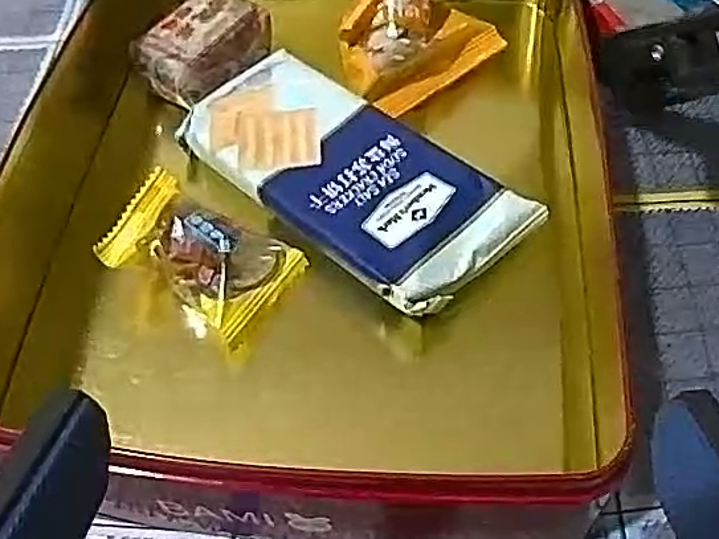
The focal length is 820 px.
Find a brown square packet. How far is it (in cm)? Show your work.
Location: (203, 49)
Opposite edges: (146, 79), (258, 7)
Size in the image = √((258 - 146)² + (79 - 7)²) = 133 px
Real size ≈ 5.3 cm
Depth = focal length × real size / size in the image = 820 × 5.3 / 133 = 32.7 cm
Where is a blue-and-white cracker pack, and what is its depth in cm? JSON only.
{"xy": [362, 197], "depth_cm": 25.5}
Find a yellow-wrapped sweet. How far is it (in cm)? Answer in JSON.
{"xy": [203, 256], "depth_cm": 23.8}
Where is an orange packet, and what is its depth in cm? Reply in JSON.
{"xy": [409, 17], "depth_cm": 29.6}
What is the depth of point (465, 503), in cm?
16.4
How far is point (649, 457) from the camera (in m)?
0.212
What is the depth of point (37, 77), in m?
0.331
